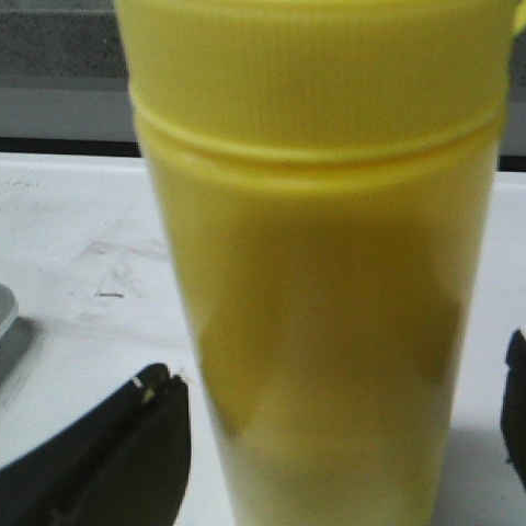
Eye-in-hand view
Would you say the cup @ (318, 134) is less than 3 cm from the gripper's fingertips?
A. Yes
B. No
B
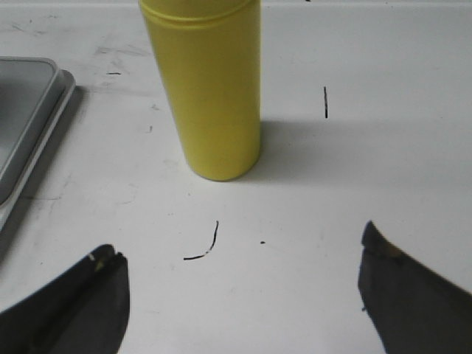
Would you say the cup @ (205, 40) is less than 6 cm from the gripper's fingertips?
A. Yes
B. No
B
